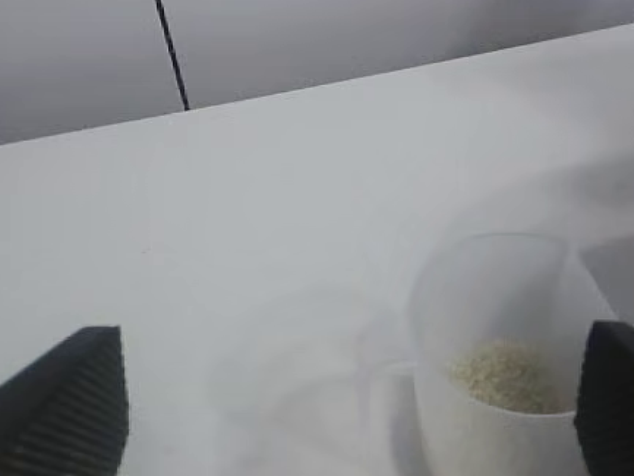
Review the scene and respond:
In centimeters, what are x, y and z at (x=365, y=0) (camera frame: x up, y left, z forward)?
(17.6, -3.6, 55.2)

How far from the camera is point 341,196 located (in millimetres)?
399

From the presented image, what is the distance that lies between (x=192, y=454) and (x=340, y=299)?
0.304 feet

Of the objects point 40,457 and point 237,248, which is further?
point 237,248

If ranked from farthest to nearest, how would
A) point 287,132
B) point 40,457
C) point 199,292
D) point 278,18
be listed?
point 278,18 → point 287,132 → point 199,292 → point 40,457

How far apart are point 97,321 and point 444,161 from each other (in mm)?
195

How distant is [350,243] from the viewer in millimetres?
370

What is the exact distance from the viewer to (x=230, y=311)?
1.138ft

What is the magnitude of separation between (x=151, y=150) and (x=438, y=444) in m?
0.27

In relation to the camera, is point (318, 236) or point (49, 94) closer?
point (318, 236)

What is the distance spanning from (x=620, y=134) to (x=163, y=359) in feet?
0.88

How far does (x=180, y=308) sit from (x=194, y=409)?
0.06 metres

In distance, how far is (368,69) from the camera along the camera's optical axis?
59.1cm

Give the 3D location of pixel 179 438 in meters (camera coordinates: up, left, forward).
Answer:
(-0.077, 0.053, 0.300)

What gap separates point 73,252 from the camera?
1.286ft

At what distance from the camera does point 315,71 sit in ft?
1.90

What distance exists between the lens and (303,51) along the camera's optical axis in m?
0.57

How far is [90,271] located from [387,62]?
31.1 centimetres

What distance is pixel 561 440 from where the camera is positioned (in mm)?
218

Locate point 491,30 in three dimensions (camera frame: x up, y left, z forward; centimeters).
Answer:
(16.8, -14.1, 59.7)

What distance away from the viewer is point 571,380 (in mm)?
267

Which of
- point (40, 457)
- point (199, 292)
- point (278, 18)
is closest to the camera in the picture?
point (40, 457)
